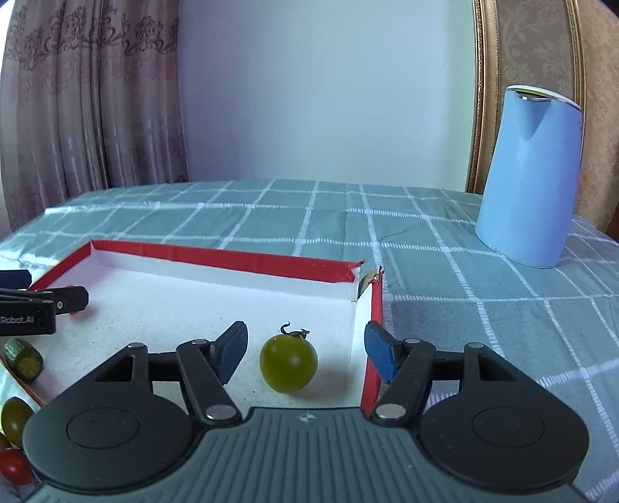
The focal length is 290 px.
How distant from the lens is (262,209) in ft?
1.46

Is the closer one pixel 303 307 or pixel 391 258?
pixel 303 307

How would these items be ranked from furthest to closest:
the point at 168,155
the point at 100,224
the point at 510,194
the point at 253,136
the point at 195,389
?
the point at 168,155
the point at 253,136
the point at 100,224
the point at 510,194
the point at 195,389

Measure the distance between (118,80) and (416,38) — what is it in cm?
108.3

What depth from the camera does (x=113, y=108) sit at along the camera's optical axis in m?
0.78

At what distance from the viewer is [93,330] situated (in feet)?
0.65

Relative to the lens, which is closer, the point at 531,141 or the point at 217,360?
the point at 217,360

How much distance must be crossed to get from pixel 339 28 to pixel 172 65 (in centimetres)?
78.0

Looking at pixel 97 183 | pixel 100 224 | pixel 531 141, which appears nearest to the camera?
pixel 531 141

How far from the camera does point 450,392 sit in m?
0.14

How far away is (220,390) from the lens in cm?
6.4

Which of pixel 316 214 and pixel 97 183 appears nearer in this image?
pixel 316 214

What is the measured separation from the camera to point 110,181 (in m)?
0.91

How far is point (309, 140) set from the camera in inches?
40.78

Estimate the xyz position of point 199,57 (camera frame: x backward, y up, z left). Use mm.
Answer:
(-986, 890, 478)

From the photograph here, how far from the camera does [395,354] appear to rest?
3.69 inches

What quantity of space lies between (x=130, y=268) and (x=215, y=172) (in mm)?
1071

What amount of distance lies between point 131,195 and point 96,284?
1.227ft

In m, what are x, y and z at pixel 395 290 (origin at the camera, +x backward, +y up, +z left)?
(-0.260, -0.030, -0.082)

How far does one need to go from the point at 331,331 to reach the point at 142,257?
210mm

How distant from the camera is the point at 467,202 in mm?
510

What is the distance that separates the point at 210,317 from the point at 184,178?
4.205ft

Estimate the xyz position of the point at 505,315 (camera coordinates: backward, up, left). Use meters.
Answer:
(-0.219, -0.053, -0.183)
